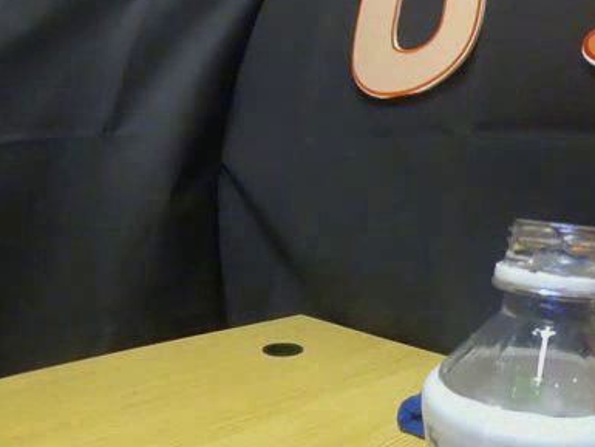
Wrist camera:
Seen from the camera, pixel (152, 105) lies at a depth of 0.910 m.
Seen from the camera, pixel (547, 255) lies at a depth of 0.087 m.
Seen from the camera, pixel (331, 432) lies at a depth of 0.345 m.
